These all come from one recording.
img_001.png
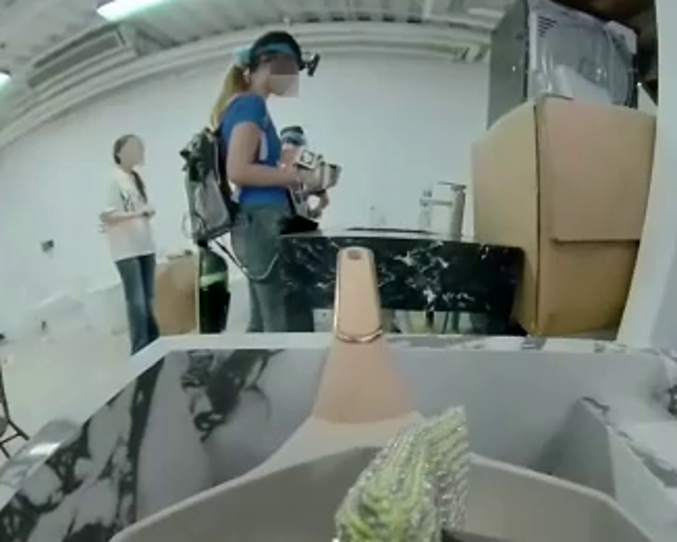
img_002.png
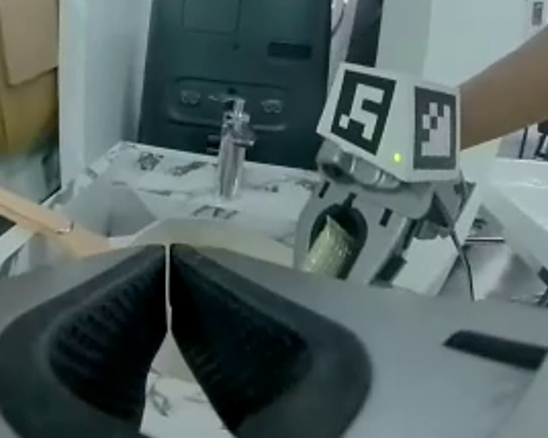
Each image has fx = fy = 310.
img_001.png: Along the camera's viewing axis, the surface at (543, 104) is 20 inches out.
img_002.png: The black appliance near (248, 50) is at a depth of 31 inches.
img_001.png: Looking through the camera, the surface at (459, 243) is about 25 inches away.
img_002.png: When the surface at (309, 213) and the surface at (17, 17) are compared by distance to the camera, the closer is the surface at (309, 213).
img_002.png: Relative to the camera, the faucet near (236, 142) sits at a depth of 20 inches.
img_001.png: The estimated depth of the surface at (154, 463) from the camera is 7 inches.
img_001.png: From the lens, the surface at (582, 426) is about 7 inches away.
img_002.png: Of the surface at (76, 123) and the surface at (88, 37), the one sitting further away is the surface at (76, 123).
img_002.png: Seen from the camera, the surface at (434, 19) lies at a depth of 20 inches.
